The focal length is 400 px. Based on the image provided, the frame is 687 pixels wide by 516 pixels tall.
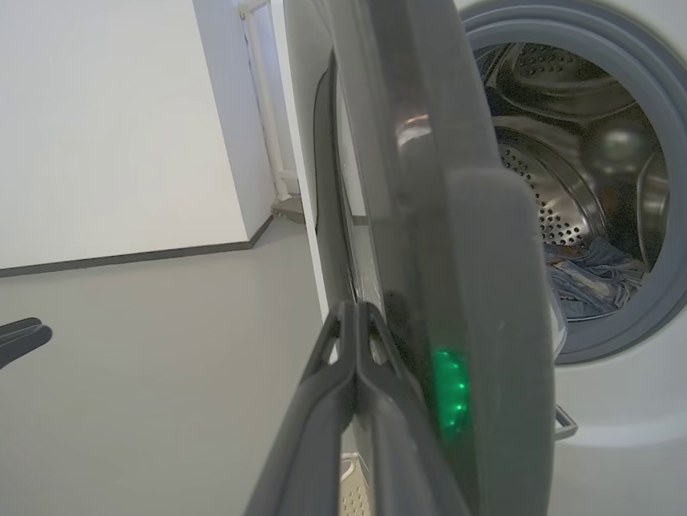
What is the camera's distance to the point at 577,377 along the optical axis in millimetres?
378

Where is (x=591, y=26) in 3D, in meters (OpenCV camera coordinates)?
(0.171, -0.160, 0.261)

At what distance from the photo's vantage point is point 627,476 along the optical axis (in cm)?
34.8

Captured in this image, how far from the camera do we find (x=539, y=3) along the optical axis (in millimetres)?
274

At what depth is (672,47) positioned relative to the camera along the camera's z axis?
234 mm

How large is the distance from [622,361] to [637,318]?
0.046 m

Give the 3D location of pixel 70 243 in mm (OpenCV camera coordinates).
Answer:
(-1169, -62, 1667)

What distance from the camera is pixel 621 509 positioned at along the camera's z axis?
14.31 inches

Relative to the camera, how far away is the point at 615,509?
0.369m

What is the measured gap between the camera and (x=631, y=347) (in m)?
0.330

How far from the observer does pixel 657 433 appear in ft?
1.043

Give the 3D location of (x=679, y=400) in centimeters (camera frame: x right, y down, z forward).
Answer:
(26.3, 11.2, 30.1)

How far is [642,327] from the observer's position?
315 mm
